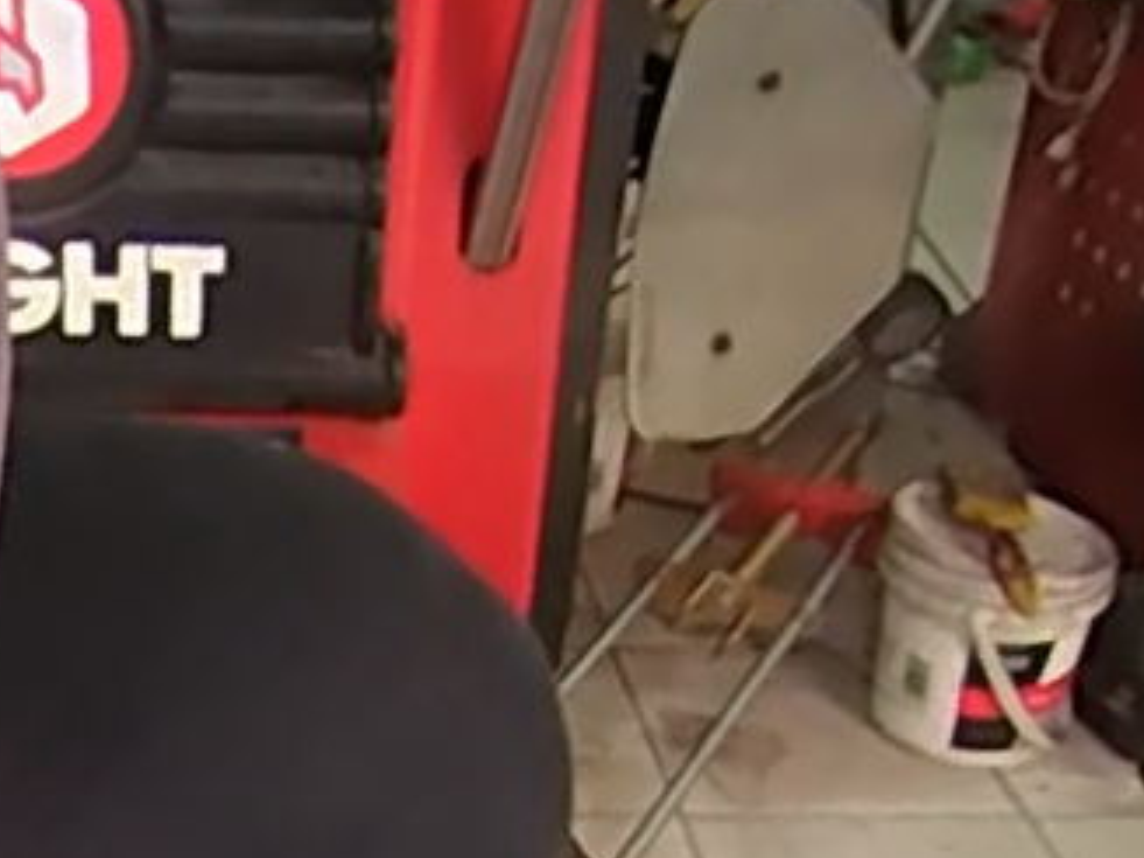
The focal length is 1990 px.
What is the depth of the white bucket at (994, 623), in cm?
117.4
